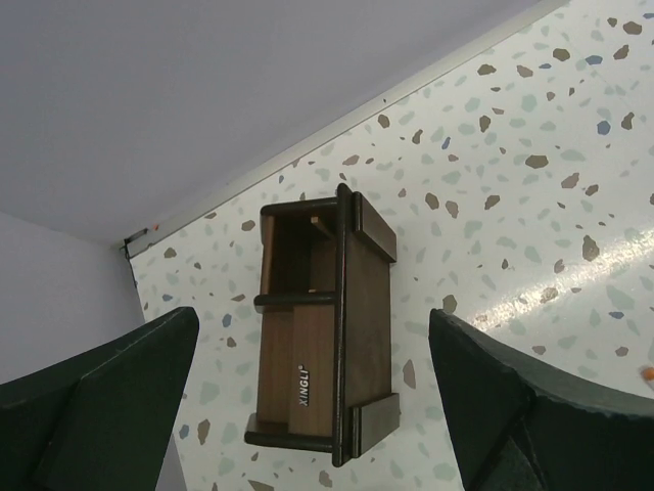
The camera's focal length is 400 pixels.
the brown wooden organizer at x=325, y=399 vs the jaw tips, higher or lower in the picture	lower
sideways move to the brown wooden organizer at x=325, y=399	0.3 centimeters right
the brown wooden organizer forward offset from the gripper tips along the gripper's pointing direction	2.8 centimeters
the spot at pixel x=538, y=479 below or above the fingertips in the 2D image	below
